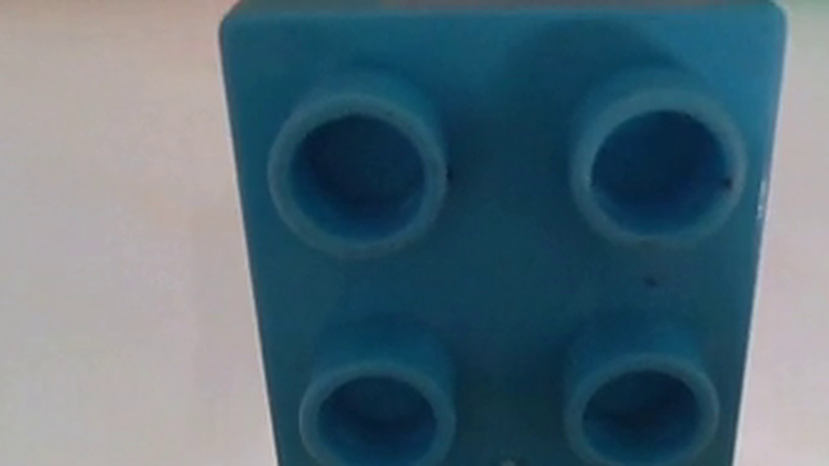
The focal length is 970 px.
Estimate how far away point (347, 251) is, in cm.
5.4
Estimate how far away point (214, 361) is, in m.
0.20
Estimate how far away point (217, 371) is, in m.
0.20
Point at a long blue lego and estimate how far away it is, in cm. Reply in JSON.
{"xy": [506, 155], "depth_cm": 5.6}
